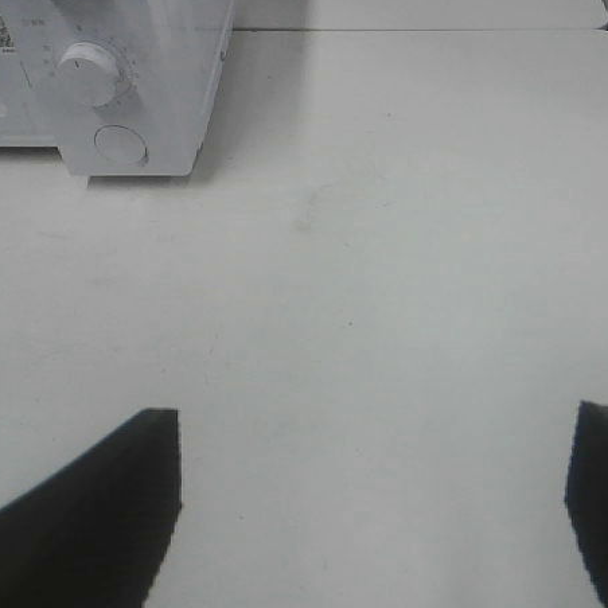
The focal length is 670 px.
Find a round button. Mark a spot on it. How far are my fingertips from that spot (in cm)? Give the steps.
Where the fingertips would meet: pixel (376, 454), depth ~ 12.0 cm
Round button: pixel (120, 144), depth ~ 48.9 cm
Ahead = object depth - fingertip depth = 48.9 - 12.0 = 36.9 cm
Right of the fingertips ~ -18.4 cm
Down from the fingertips ~ -13.0 cm
Total distance = sqrt(ahead**2 + right**2 + down**2) = sqrt(36.9**2 + (-18.4)**2 + (-13.0)**2) = 43.2 cm
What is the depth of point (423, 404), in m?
0.405
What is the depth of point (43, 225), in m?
0.502
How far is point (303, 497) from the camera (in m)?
0.368
